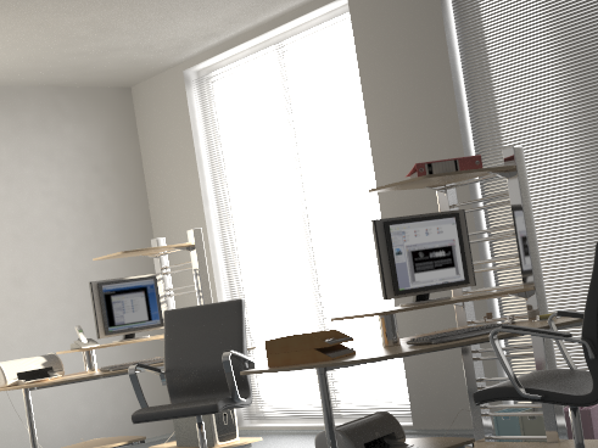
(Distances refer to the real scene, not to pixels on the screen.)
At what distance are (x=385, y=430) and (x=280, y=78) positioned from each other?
396 cm

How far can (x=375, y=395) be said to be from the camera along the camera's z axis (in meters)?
7.55

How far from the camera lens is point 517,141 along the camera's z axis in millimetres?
6280

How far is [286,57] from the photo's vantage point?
310 inches

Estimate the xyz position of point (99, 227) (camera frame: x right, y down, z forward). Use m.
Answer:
(-1.64, 0.03, 8.98)

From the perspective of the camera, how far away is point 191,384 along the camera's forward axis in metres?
6.08

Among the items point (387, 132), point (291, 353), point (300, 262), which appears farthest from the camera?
point (300, 262)

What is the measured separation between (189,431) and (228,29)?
290cm

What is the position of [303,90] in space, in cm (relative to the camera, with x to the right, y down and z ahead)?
(4, -97, 791)

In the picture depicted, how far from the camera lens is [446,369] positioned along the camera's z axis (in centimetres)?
675

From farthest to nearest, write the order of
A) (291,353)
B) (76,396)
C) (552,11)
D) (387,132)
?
(76,396), (387,132), (552,11), (291,353)

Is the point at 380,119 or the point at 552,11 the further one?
the point at 380,119

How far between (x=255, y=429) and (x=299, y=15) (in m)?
3.17

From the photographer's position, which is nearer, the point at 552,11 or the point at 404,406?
the point at 552,11

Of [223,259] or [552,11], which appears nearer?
[552,11]

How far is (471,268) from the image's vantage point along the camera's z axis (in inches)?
204

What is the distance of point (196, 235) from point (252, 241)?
1.26m

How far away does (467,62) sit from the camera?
6.53 m

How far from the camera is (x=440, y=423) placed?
6.83 meters

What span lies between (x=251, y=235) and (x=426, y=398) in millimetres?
2124

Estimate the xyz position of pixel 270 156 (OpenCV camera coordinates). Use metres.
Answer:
(-0.21, -0.51, 8.26)

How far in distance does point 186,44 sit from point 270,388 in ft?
8.94

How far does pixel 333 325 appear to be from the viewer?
25.2 ft
